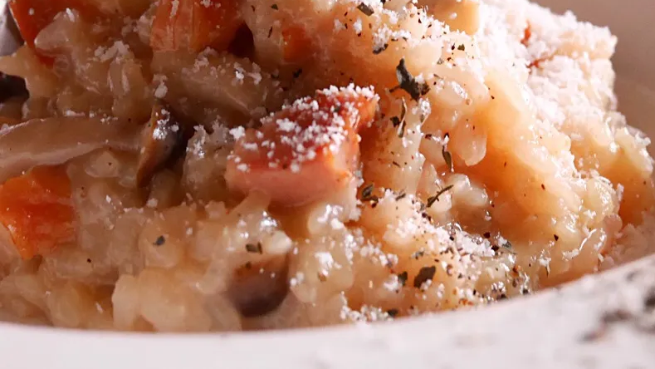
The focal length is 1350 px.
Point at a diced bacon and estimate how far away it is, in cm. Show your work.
Position in the image: (304, 148)
Endpoints: (236, 189), (377, 100)
Size in the image = √((377 - 236)² + (189 - 100)²) = 167 px
Real size ≈ 2.3 cm
Distance from the camera = focal length · real size / size in the image = 1350 · 2.3 / 167 = 18.6 cm
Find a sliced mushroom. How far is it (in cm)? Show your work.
Position in the image: (160, 143)
Endpoints: (139, 187), (173, 112)
Size in the image = √((173 - 139)² + (187 - 112)²) = 82 px
Real size ≈ 1.2 cm
Distance from the camera = focal length · real size / size in the image = 1350 · 1.2 / 82 = 19.8 cm
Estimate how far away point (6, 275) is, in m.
0.21
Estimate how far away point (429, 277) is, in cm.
18.7
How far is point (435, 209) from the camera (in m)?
0.20
